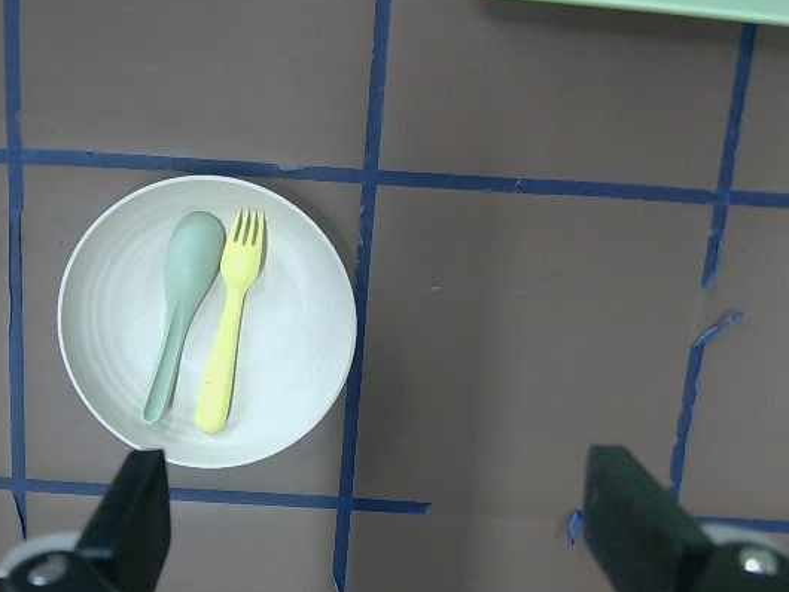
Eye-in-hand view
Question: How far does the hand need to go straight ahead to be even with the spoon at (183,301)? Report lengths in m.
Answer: 0.308

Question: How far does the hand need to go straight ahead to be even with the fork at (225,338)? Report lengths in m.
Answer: 0.311

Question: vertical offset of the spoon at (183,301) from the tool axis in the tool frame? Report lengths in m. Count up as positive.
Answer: -0.028

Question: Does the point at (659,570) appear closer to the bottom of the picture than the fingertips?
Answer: yes

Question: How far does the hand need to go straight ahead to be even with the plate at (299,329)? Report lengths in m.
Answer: 0.323

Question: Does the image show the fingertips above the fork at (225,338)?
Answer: no

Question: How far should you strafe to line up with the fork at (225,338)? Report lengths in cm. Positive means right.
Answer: -8.7

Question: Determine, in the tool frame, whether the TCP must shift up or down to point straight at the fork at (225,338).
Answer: down

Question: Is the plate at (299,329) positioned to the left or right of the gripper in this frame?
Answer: left

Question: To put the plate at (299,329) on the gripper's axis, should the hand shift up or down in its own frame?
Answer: down

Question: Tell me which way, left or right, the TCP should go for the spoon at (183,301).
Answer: left

